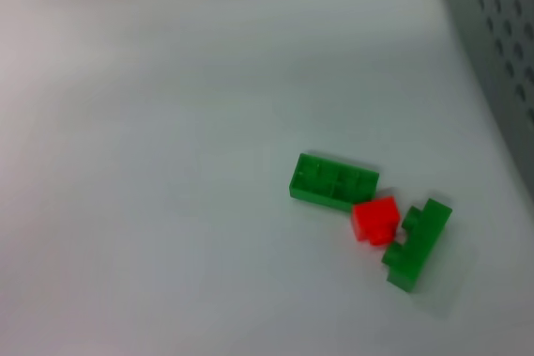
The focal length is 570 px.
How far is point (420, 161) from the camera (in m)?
0.23
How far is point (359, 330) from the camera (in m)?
0.20
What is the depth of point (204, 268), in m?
0.21
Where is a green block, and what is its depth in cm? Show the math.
Location: (324, 182)
Edge pixels: (293, 174), (373, 195)
Apparent span = sqrt((373 - 293)^2 + (195 - 174)^2) = 83 px
Actual span ≈ 3.1 cm
Depth = focal length * actual span / apparent span = 570 * 3.1 / 83 = 21.3 cm
